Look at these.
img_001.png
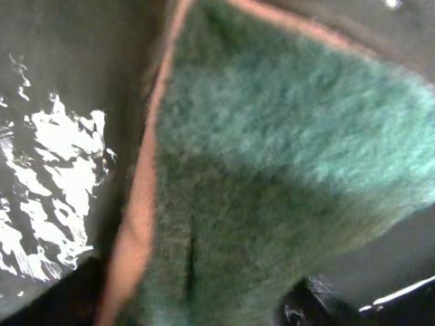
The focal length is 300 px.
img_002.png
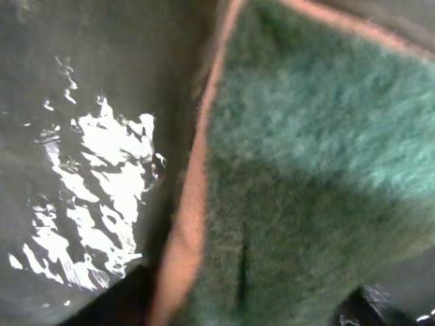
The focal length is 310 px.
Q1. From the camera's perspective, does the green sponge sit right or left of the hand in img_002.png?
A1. Right

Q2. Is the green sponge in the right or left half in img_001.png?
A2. Right

